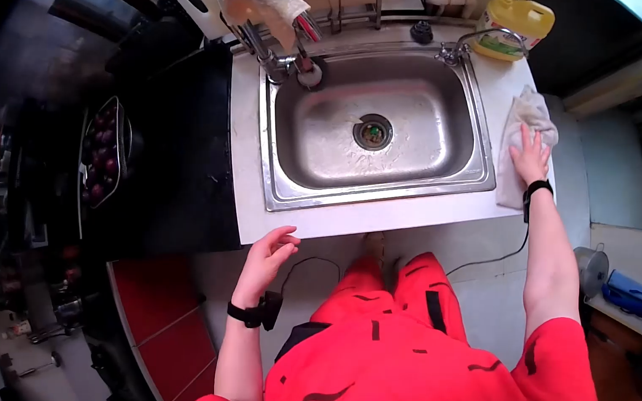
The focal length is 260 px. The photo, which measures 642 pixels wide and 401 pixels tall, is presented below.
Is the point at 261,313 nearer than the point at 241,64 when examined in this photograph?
Yes

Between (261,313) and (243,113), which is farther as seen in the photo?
(243,113)

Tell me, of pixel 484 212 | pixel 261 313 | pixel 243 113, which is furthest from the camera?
pixel 243 113

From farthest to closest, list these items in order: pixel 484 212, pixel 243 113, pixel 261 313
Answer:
1. pixel 243 113
2. pixel 484 212
3. pixel 261 313

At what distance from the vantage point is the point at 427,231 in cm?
120.6

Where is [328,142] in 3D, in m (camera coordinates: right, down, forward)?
(0.020, -0.163, 0.712)

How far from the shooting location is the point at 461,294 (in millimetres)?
1181

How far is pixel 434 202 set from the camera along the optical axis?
51.4 centimetres

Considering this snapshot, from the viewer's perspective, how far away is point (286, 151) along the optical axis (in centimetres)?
64.3

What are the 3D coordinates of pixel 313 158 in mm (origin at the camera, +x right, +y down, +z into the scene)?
(-22, -115, 710)

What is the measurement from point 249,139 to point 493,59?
64.7 centimetres

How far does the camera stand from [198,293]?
1.440 meters

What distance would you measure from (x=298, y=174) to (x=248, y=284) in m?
0.340

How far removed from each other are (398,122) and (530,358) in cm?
64.1

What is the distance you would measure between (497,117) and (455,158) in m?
0.167

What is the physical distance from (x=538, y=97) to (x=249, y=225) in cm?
79.6

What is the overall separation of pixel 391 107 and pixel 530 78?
41.5 cm

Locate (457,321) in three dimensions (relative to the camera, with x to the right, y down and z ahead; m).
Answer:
(0.300, 0.267, 0.472)

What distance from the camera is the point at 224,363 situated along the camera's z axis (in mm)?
337

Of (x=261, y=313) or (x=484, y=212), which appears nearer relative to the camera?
(x=261, y=313)

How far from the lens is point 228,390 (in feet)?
1.026

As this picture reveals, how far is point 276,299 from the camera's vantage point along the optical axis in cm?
43.1

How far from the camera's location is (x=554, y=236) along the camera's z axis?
274 millimetres
